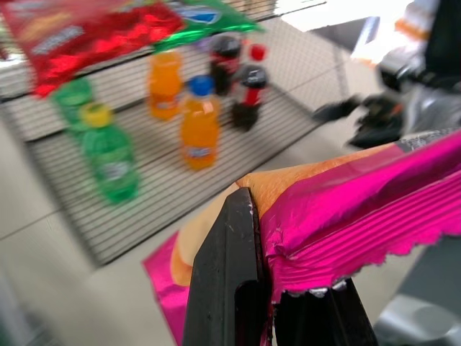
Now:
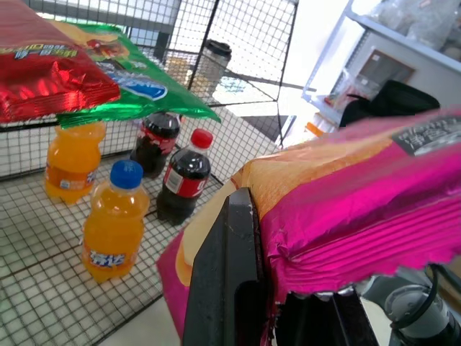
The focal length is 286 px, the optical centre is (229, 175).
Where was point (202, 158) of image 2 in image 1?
[260, 69]
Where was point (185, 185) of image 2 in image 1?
[248, 95]
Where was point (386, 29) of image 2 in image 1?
out of view
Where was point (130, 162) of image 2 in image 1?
[203, 76]
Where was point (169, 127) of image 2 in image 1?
[230, 47]
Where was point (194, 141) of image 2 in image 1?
[252, 55]
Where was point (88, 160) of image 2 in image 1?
[174, 83]
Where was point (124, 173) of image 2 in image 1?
[199, 84]
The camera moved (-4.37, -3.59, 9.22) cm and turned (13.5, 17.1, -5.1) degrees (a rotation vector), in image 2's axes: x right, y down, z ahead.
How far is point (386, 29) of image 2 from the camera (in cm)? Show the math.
Same point in image 1: out of view, so can't triangulate
Estimated depth ≈ 130.9 cm
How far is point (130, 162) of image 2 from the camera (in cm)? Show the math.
Same point in image 1: (203, 76)
Lens distortion: small
With the camera's turn undone = (203, 76) rotated by (-13.5, -17.1, 5.1) degrees = (122, 137)
Parallax in y = 137 − 162 = -25 px
Pixels from centre = 137 − 175 = -38 px
Depth = (focal length × move down − pixels from centre × move ahead) ÷ parallax = (286 × (-3.59) − (-38) × 9.22) ÷ (-25) = (-1026.74 − (-350.36)) ÷ (-25) = -676.38 ÷ (-25) = 27.1 cm
